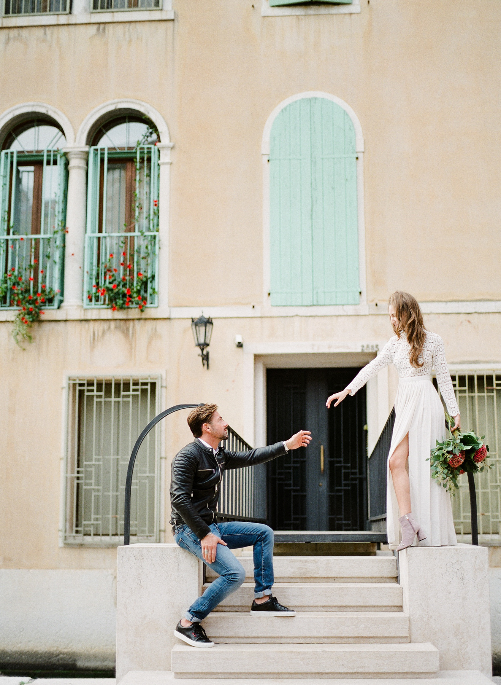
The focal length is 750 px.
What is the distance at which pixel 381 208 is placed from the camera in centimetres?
878

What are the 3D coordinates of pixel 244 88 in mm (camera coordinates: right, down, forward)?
(-75, -3051, 9039)

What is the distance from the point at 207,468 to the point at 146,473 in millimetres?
3686

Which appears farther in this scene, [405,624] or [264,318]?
[264,318]

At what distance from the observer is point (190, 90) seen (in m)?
9.09

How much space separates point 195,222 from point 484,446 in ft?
15.5

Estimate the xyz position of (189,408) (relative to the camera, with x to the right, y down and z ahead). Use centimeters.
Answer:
(-71, 77, 872)

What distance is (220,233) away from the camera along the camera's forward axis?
8.88m

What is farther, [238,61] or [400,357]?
[238,61]

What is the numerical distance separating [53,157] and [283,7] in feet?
11.1

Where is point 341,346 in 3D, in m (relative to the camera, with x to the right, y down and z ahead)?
(1.04, 0.04, 8.55)

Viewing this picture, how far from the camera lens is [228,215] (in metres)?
8.90

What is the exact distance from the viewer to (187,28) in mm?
9180

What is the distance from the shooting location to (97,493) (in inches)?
340

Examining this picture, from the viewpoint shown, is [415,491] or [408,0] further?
[408,0]

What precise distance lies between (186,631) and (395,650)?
1.39 m

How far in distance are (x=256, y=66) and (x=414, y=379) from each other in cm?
511

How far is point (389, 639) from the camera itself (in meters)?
5.20

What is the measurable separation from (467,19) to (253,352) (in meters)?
4.70

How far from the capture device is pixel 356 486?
902 centimetres

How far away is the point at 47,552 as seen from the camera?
27.9ft
